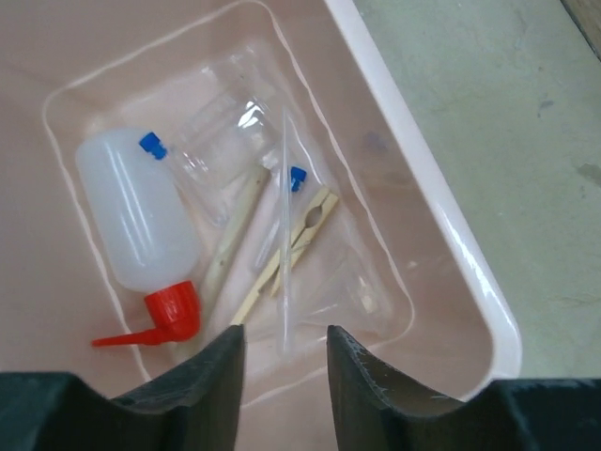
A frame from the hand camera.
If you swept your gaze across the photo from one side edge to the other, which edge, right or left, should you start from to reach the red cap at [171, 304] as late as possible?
right
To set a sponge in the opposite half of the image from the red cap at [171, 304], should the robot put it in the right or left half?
right
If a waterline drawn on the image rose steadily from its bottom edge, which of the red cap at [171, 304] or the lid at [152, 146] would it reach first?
the red cap
